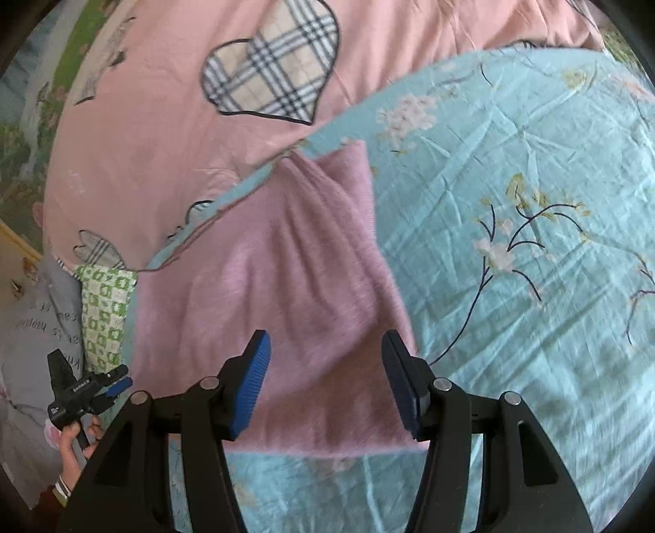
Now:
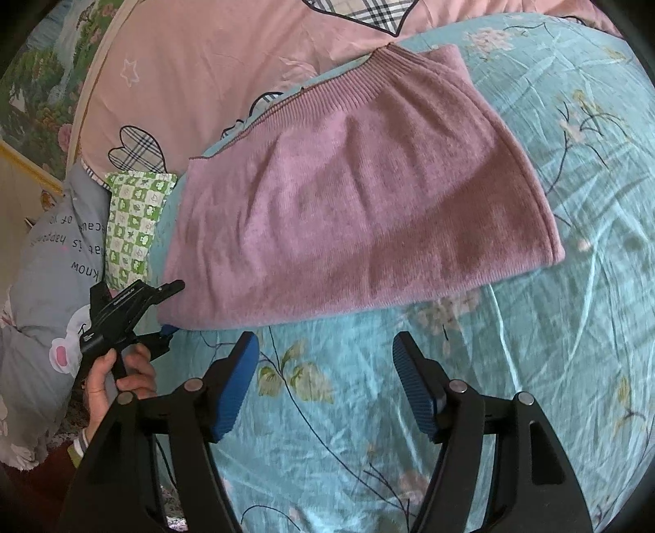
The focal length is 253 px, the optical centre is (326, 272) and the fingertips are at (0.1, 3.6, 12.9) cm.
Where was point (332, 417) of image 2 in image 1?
[260, 519]
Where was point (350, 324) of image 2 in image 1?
[262, 459]
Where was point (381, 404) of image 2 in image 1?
[289, 518]
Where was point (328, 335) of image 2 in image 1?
[248, 463]
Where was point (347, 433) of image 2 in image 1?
[271, 532]
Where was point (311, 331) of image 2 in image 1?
[237, 460]
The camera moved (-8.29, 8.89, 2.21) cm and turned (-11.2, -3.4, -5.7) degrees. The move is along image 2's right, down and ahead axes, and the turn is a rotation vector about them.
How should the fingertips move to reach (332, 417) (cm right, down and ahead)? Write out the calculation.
Same point in image 1: (260, 519)
Lens distortion: too large to triangulate
Depth by eye ≈ 17.7 cm
Right of the camera ≈ 0.5 cm
Down from the camera ≈ 11.5 cm
Offset = (right, down, depth) - fingertips = (0.5, 11.5, 17.7) - (0.1, 3.6, 12.9) = (0.4, 7.9, 4.8) cm
Would the fingertips close on that exact spot? no
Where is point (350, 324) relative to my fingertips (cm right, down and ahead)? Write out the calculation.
Same point in image 1: (262, 459)
Lens distortion: too large to triangulate
Depth by eye ≈ 19.9 cm
Right of the camera = (x - centre x) × depth / focal length = (350 - 326) × 19.9 / 253 = 1.9 cm
Down from the camera = (y - centre y) × depth / focal length = (324 - 272) × 19.9 / 253 = 4.1 cm
Offset = (right, down, depth) - fingertips = (1.9, 4.1, 19.9) - (0.1, 3.6, 12.9) = (1.8, 0.5, 7.0) cm
Would the fingertips close on that exact spot? no
